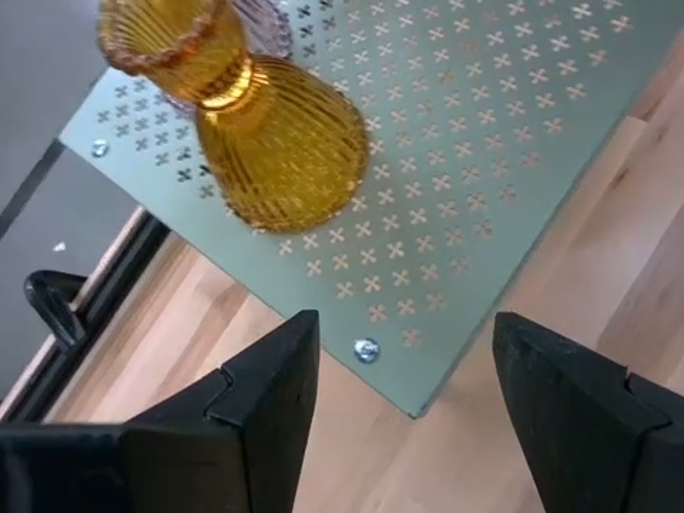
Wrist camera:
Prompt: please estimate depth for the spot at (x=587, y=217)
[millimeters]
Response: From the lens, the spot at (x=587, y=217) is about 301 millimetres away.

Prompt: Compute the norm of the vector from the spot at (x=593, y=66) to the spot at (x=374, y=415). [millimeters]
Response: Between the spot at (x=593, y=66) and the spot at (x=374, y=415), the distance is 242 millimetres.

Prompt: is the spot at (x=339, y=368) closer than 440 millimetres to the camera
Yes or no?
Response: yes

